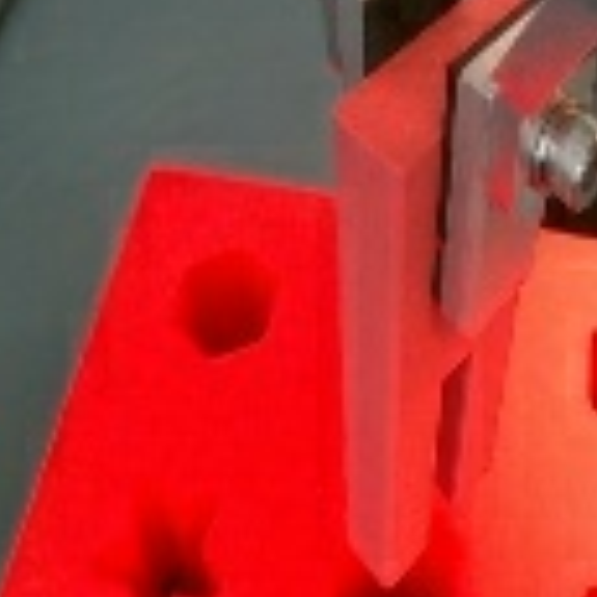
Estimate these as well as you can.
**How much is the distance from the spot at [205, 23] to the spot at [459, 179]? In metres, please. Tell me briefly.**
Roughly 0.327 metres.

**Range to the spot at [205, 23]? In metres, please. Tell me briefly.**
The camera is 0.428 metres from the spot at [205, 23].

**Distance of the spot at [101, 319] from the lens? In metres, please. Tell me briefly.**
It's roughly 0.272 metres from the lens.

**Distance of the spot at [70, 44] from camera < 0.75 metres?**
yes

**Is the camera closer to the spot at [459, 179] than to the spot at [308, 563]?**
yes

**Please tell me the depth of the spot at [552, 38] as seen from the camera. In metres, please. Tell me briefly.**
The spot at [552, 38] sits about 0.104 metres away.

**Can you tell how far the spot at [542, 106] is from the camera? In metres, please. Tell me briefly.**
The depth is 0.106 metres.

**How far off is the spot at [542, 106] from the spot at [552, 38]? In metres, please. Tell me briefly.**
Estimated: 0.006 metres.

